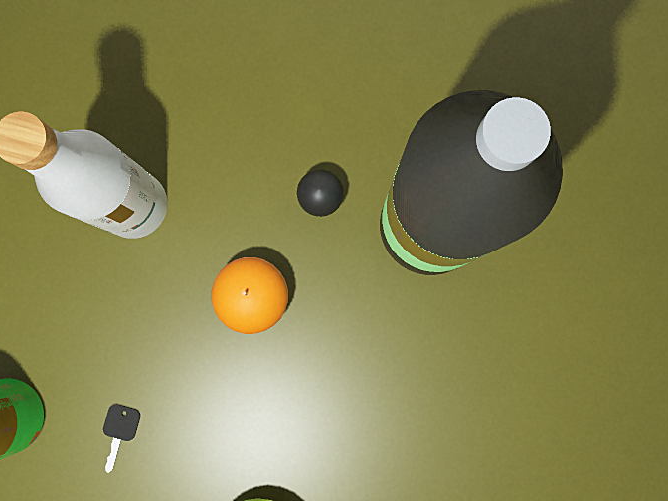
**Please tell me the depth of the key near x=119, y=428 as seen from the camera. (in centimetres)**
61.9

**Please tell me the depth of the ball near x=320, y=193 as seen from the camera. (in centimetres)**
60.2

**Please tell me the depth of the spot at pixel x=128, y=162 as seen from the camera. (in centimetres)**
53.2

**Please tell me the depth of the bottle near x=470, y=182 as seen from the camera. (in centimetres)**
36.4

